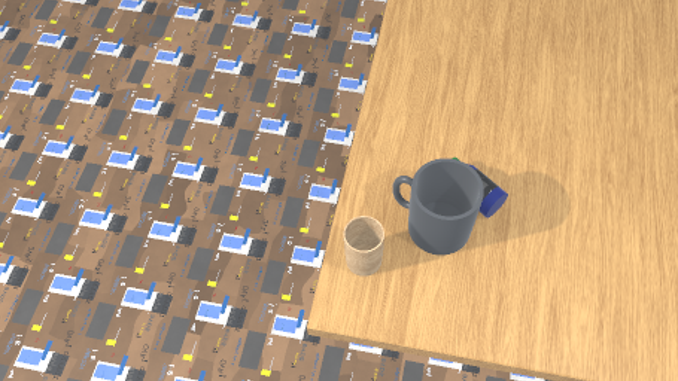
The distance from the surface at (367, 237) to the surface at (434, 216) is 11.5 centimetres.
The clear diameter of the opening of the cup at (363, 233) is 4.7 centimetres.
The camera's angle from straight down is 31°.
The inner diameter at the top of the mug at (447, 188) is 8.0 centimetres.
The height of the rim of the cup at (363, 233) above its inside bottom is 7.5 centimetres.
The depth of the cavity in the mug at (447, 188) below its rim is 10.1 centimetres.
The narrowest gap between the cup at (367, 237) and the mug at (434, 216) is 4.5 centimetres.
